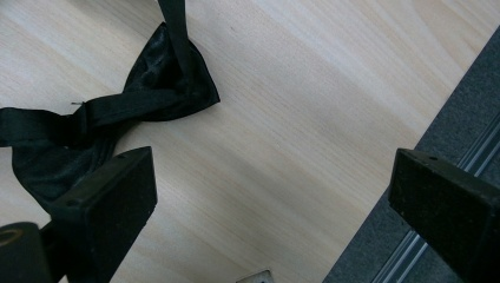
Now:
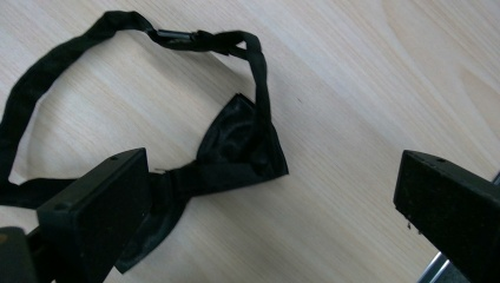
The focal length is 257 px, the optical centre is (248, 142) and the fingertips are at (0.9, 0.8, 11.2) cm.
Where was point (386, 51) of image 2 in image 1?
out of view
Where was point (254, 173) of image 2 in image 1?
[176, 97]
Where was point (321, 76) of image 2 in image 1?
[255, 1]
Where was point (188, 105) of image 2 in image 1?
[112, 42]
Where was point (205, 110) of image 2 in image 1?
[131, 46]
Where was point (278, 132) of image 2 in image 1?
[211, 63]
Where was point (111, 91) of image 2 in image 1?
[25, 31]
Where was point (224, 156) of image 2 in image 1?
[145, 84]
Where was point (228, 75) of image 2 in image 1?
[153, 7]
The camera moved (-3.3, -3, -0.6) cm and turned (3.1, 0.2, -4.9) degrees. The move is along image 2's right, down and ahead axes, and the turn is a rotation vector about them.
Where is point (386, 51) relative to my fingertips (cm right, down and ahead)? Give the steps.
Match in image 1: out of view, so can't triangulate
Depth ≈ 15.0 cm
Right of the camera = (x − centre x) × depth ÷ focal length = (386 − 248) × 15.0 ÷ 257 = 8.1 cm
Down from the camera = (y − centre y) × depth ÷ focal length = (51 − 142) × 15.0 ÷ 257 = -5.3 cm
Offset = (right, down, depth) − fingertips = (8.1, -5.3, 15.0) − (0.9, 0.8, 11.2) = (7.2, -6.1, 3.8) cm
Would the fingertips close on that exact spot? no
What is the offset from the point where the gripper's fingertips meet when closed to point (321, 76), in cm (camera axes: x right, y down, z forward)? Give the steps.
Match in image 1: (255, 1)
Lens distortion: small
Corrected for the turn = (255, 1) rotated by (-3.1, -0.2, 4.9) degrees = (265, 20)
Parallax in x = 265 − 321 = -56 px
Pixels from centre = 265 − 248 = 17 px
Depth = (focal length × move right − pixels from centre × move ahead) ÷ parallax = (257 × (-3.3) − 17 × (-0.6)) ÷ (-56) = (-848.1 − (-10.2)) ÷ (-56) = -837.9 ÷ (-56) = 15.0 cm
Right of the camera = (x − centre x) × depth ÷ focal length = (321 − 248) × 15.0 ÷ 257 = 4.3 cm
Down from the camera = (y − centre y) × depth ÷ focal length = (76 − 142) × 15.0 ÷ 257 = -3.9 cm
Offset = (right, down, depth) − fingertips = (4.3, -3.9, 15.0) − (0.9, 0.8, 11.2) = (3.4, -4.7, 3.8) cm
Would the fingertips close on that exact spot? no
